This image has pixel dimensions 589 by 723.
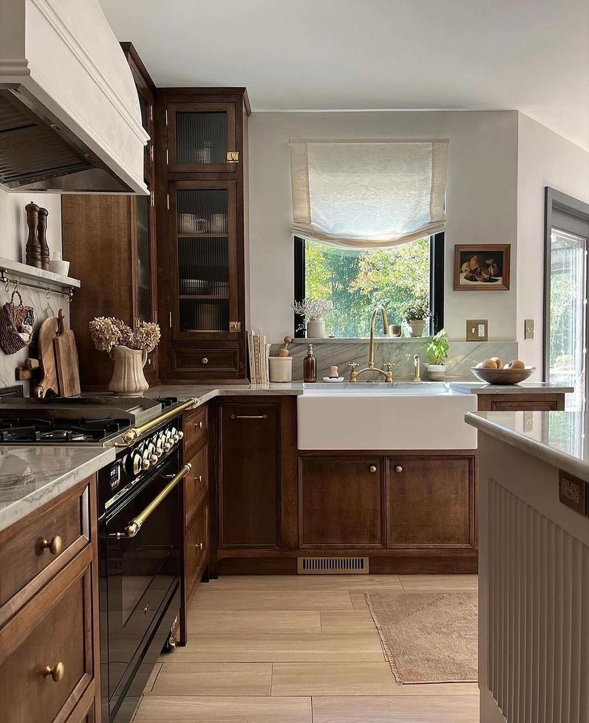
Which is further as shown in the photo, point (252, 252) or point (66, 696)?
point (252, 252)

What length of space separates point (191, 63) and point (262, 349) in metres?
1.53

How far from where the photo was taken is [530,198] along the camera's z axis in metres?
3.92

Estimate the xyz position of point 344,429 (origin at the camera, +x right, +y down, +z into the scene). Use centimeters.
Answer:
(25, 34, 310)

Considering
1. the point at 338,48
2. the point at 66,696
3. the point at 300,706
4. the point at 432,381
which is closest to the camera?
the point at 66,696

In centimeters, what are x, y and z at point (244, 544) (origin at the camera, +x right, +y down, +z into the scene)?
(-26, 94, 316)

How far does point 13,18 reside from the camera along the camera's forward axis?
4.16 ft

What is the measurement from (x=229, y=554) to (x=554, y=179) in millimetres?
3141

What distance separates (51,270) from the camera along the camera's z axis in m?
2.58

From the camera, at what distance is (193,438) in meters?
2.69

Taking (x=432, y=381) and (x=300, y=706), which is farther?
(x=432, y=381)

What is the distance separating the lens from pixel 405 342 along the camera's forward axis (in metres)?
3.81

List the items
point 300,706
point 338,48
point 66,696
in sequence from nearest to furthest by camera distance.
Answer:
point 66,696, point 300,706, point 338,48

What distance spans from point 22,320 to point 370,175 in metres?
2.34

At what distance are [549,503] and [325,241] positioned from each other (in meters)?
2.76

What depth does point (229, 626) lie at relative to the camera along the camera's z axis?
2.61 meters

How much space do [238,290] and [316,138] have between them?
113 cm

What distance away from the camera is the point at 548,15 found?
8.69ft

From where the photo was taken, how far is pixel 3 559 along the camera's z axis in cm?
95

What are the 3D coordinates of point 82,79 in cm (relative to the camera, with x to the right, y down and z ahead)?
(-55, -73, 159)

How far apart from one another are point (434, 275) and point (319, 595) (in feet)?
6.75

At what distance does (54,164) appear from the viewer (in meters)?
1.98

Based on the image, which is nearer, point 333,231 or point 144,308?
point 144,308
